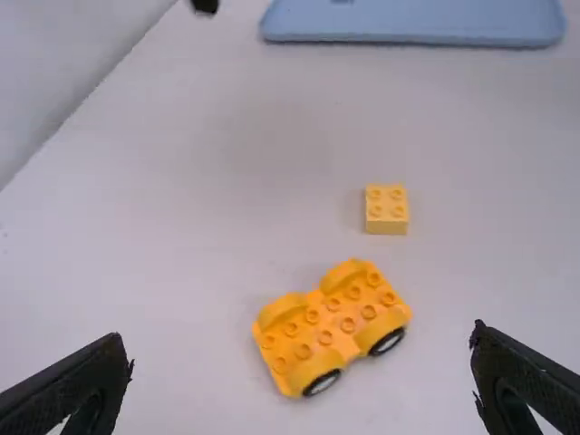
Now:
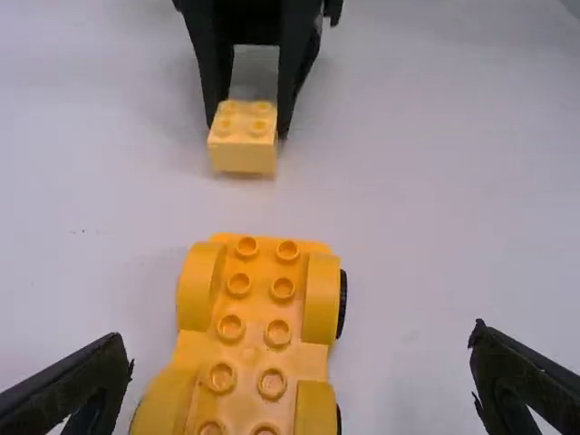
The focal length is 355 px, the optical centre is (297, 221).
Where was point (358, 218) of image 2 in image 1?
[448, 271]
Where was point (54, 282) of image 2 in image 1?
[261, 294]
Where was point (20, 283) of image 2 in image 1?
[243, 292]
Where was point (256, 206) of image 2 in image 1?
[378, 256]
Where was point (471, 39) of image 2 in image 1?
[567, 110]
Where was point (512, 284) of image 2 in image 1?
[560, 331]
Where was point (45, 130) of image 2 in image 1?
[243, 192]
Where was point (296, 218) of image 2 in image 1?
[405, 267]
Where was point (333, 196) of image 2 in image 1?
[431, 252]
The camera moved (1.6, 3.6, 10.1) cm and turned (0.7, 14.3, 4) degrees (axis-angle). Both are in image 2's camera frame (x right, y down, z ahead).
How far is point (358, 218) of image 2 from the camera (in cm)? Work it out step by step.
Match in image 1: (448, 271)
Lens distortion: small
With the camera's turn undone = (448, 271) rotated by (-0.7, -14.3, -4) degrees = (355, 265)
Disparity in y = 265 - 218 = 47 px
Pixels from centre = 265 - 221 = 44 px
Depth = (focal length * move down - pixels from centre * move ahead) / disparity = (355 * 3.6 - 44 * 10.1) / 47 = (1278 - 444.4) / 47 = 833.6 / 47 = 17.7 cm
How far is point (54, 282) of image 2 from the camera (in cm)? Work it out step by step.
Match in image 1: (261, 294)
Lens distortion: small
With the camera's turn undone = (261, 294) rotated by (-0.7, -14.3, -4) degrees = (173, 309)
Disparity in x = 173 - 54 = 119 px
Pixels from centre = 173 - 297 = -124 px
Depth = (focal length * move right - pixels from centre * move ahead) / disparity = (355 * 1.6 - (-124) * 10.1) / 119 = (568 - (-1252.4)) / 119 = 1820.4 / 119 = 15.3 cm
